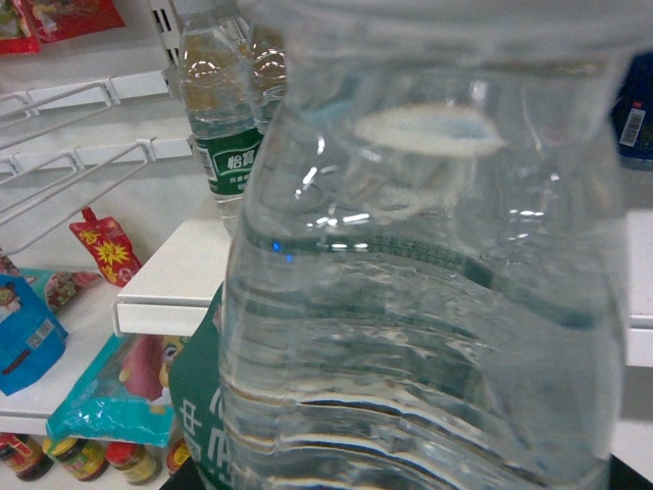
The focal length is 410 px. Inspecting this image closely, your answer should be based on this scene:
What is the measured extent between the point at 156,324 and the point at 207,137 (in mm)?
176

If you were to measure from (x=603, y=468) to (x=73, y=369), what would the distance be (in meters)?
0.761

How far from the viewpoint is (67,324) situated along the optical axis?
75.2cm

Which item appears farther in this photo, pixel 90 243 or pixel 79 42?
pixel 90 243

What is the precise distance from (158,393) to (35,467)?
52.1cm

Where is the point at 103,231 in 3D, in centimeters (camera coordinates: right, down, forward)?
(-43.1, -4.2, 75.6)

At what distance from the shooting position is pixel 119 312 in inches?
15.11

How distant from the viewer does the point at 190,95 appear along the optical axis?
33.2 cm

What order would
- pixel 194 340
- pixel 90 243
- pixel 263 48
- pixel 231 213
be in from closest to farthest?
pixel 194 340, pixel 263 48, pixel 231 213, pixel 90 243

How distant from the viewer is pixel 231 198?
15.17 inches

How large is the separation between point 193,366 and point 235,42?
0.989 feet

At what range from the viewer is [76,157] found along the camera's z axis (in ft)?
2.242

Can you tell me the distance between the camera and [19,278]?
64.8 centimetres

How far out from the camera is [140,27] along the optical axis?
562mm

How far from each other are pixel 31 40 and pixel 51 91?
7.4 centimetres

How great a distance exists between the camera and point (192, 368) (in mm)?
100

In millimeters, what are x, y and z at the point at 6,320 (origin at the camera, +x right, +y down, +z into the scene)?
(-503, 102, 619)

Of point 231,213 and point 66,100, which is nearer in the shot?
point 231,213

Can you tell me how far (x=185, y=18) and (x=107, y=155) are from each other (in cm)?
45.0

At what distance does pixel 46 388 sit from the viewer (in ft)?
2.073

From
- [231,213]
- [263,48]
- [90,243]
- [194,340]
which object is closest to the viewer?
[194,340]

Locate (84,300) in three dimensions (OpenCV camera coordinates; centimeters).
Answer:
(-49.9, 9.4, 80.6)
